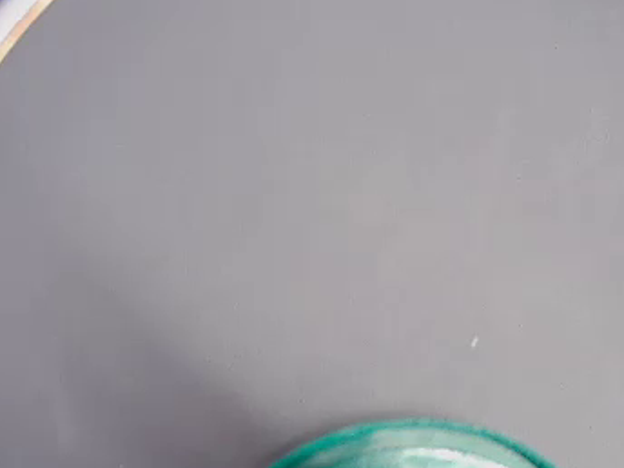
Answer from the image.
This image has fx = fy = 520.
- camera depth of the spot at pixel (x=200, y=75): 4.6 in
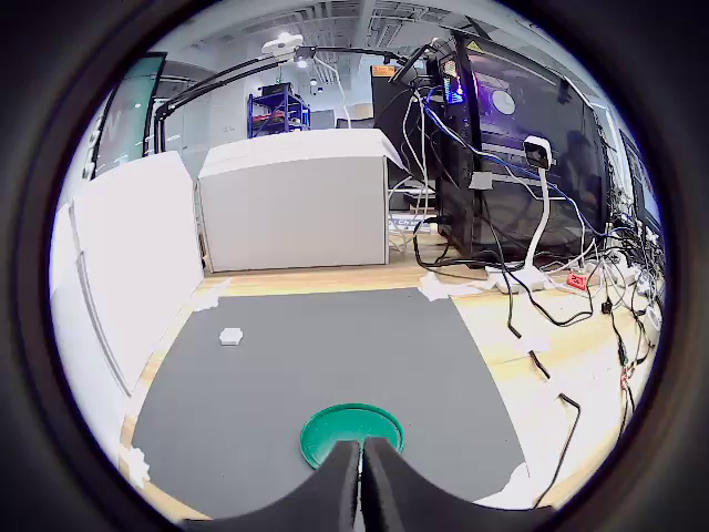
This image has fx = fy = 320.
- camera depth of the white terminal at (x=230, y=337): 14.5 in
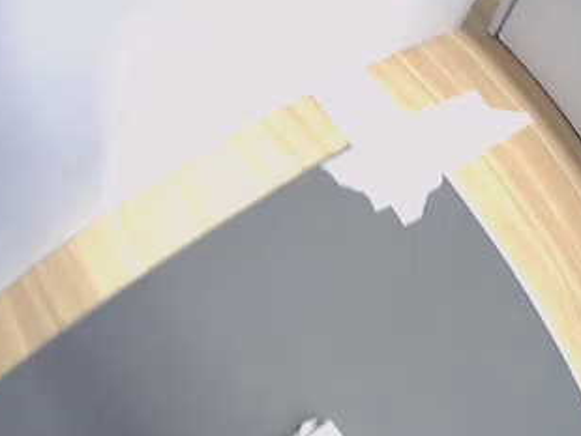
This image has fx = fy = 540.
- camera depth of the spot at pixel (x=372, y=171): 9.2 in
